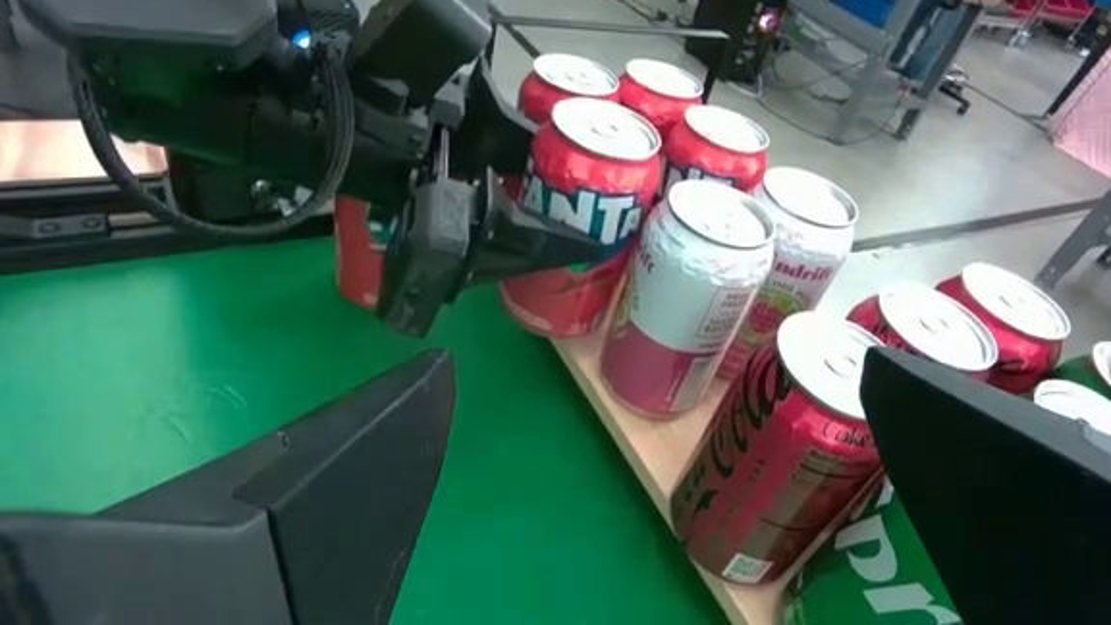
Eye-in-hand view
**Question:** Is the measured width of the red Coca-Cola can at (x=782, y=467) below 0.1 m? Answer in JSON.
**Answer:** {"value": true}

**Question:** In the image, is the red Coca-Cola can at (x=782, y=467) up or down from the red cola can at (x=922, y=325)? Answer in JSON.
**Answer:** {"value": "down"}

